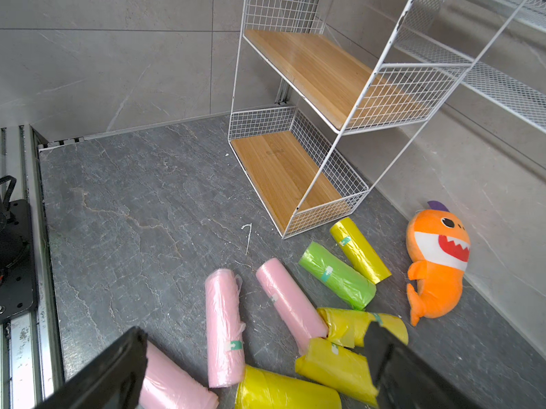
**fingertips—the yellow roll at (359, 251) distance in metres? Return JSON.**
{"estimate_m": 0.399}

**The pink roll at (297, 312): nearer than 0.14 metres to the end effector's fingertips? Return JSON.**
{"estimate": false}

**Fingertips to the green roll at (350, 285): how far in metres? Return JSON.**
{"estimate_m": 0.347}

